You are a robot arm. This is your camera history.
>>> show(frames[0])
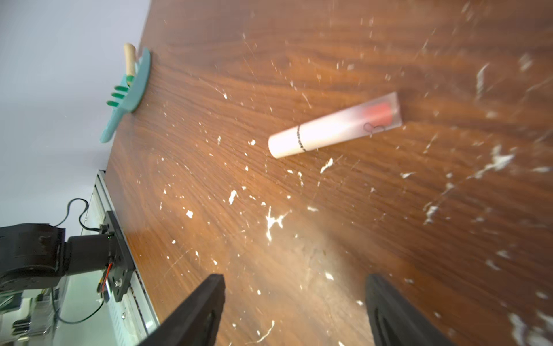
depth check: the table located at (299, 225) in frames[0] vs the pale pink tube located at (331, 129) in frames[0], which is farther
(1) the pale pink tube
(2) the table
(2) the table
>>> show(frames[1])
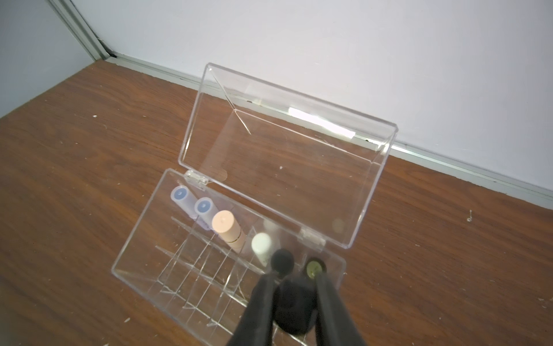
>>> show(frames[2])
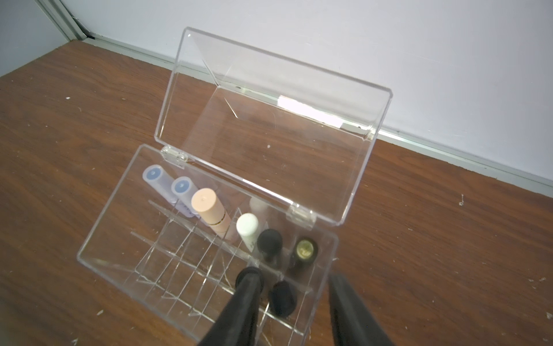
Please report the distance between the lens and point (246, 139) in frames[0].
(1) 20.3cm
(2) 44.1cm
(1) 20.3cm
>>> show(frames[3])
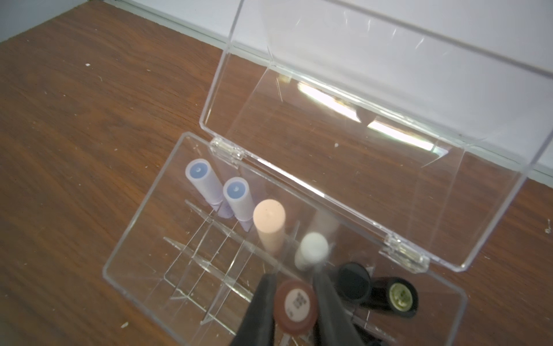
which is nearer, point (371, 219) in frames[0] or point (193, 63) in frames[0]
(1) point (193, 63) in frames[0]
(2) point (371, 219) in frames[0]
(2) point (371, 219) in frames[0]
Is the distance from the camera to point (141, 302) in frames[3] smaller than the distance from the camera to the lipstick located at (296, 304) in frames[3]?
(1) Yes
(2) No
(2) No
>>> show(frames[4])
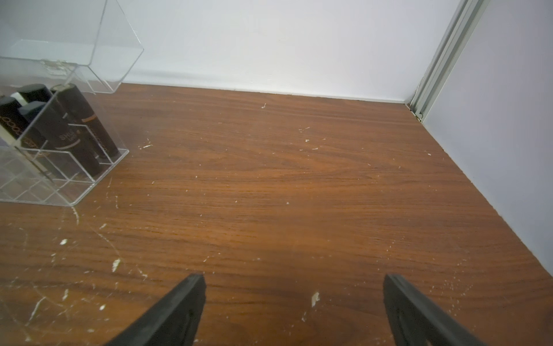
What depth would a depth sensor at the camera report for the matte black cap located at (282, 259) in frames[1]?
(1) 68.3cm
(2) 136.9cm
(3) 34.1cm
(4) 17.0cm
(4) 17.0cm
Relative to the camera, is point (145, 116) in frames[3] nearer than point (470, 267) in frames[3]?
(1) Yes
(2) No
(2) No
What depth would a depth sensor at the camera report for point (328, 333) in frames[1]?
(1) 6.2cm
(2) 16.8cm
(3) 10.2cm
(1) 6.2cm
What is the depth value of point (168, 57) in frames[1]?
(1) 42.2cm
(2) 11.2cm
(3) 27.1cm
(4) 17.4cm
(1) 42.2cm
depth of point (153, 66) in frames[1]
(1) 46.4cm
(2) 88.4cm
(1) 46.4cm
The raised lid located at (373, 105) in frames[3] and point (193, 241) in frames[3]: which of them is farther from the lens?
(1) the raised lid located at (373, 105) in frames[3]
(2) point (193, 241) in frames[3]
(1) the raised lid located at (373, 105) in frames[3]
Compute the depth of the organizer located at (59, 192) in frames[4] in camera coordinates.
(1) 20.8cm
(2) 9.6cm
(1) 20.8cm
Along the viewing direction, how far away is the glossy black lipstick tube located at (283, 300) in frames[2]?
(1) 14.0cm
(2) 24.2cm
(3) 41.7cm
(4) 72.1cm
(1) 14.0cm
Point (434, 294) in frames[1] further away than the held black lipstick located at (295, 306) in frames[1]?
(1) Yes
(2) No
(1) Yes
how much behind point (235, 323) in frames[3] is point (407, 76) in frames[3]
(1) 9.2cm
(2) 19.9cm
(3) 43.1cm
(1) 9.2cm
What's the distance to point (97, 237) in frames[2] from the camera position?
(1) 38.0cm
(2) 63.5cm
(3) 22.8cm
(3) 22.8cm
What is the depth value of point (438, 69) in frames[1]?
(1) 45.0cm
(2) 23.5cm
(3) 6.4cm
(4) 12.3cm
(2) 23.5cm
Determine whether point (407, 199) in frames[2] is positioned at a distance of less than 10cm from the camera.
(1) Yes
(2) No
(2) No
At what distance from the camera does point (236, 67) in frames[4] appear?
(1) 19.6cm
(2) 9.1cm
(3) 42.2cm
(3) 42.2cm
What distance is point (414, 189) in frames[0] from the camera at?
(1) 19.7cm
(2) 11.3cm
(2) 11.3cm
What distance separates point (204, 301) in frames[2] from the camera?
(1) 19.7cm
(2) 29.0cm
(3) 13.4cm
(1) 19.7cm
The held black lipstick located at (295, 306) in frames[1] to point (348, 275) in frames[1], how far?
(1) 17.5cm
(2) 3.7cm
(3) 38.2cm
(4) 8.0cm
(1) 17.5cm
